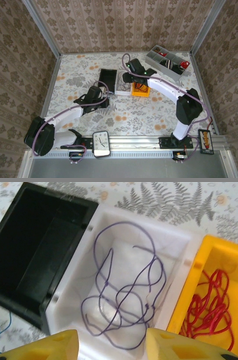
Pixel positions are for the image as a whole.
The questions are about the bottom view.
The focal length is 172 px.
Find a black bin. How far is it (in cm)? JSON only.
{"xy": [34, 262], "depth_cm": 29.1}
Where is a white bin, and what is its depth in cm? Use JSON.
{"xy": [165, 228], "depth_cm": 18.3}
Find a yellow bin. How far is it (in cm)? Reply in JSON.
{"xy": [223, 258], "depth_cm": 17.6}
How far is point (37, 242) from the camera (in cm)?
29.0
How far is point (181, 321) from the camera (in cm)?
15.6
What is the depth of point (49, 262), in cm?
28.5
